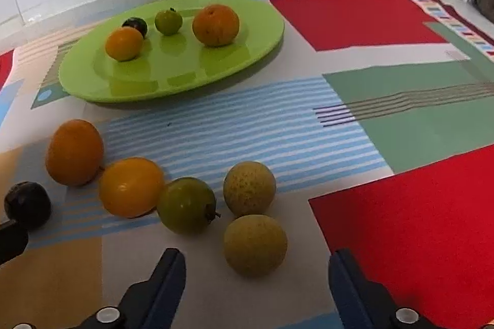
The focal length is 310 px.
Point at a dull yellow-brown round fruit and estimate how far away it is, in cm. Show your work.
Pixel: (256, 243)
Endpoints: (223, 246), (287, 246)
Apparent span = 287 − 223 = 64 px
Real span ≈ 2.7 cm
Distance = focal length × real span ÷ apparent span = 310 × 2.7 ÷ 64 = 13.1 cm
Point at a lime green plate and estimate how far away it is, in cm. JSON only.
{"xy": [171, 64], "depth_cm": 25.3}
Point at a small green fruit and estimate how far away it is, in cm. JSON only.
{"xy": [169, 21], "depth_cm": 28.1}
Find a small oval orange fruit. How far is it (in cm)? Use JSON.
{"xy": [216, 23], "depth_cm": 24.6}
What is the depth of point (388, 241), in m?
0.14
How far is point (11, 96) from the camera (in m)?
0.26
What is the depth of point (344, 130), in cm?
19.6
